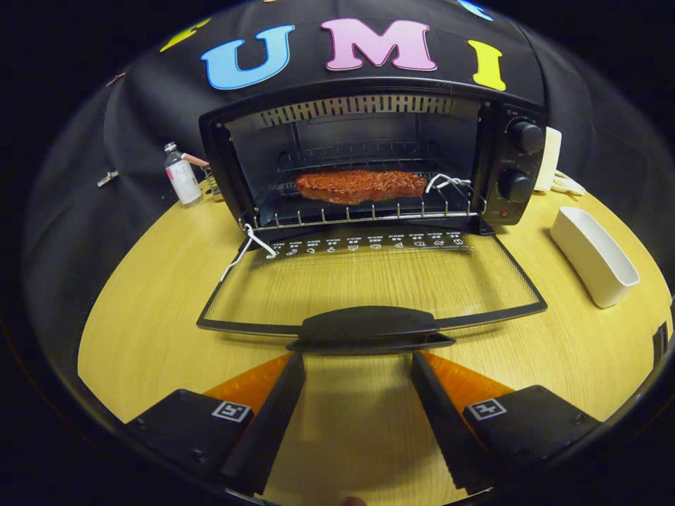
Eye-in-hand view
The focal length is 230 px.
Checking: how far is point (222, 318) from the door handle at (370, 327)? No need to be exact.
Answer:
Approx. 14 centimeters.
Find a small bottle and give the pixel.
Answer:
(182, 174)
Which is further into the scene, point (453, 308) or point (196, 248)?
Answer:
Point (196, 248).
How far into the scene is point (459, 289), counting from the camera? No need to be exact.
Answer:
Approx. 18 centimeters.
